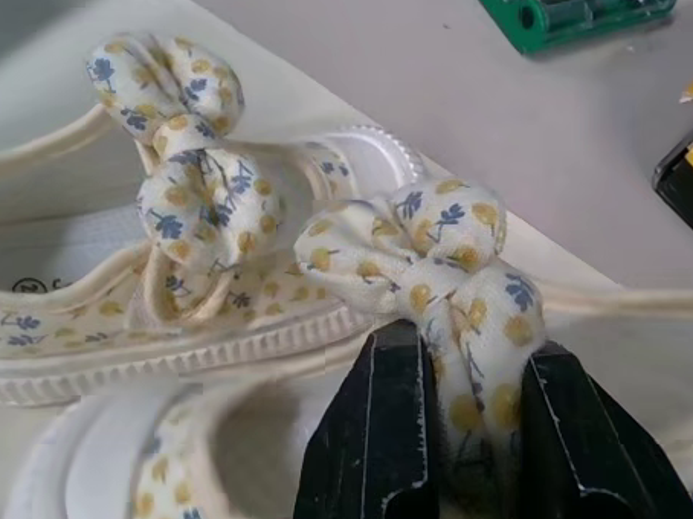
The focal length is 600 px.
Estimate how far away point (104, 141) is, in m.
0.176
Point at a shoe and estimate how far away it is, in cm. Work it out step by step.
Location: (67, 292)
Endpoints: (131, 36), (200, 369)
Size in the image = √((200 − 131)² + (369 − 36)²) = 340 px
Physical size ≈ 9.9 cm
Distance = focal length × physical size / size in the image = 600 × 9.9 / 340 = 17.5 cm
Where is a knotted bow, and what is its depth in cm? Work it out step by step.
Location: (211, 211)
Endpoints: (160, 38), (223, 285)
Size in the image = √((223 − 160)² + (285 − 38)²) = 255 px
Physical size ≈ 6.9 cm
Distance = focal length × physical size / size in the image = 600 × 6.9 / 255 = 16.2 cm
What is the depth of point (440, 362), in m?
0.082
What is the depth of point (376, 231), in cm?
10.2
